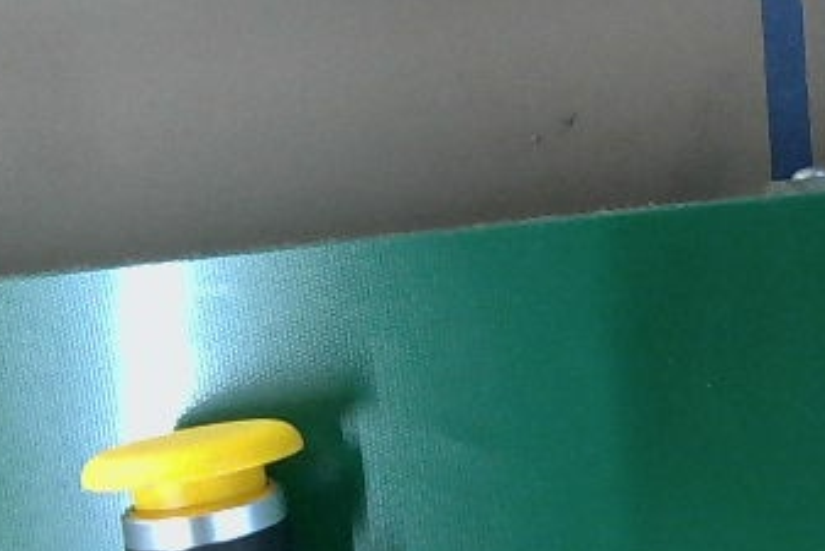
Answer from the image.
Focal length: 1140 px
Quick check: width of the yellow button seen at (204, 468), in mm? 17 millimetres
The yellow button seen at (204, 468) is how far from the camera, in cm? 21 centimetres
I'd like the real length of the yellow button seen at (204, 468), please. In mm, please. 39 millimetres
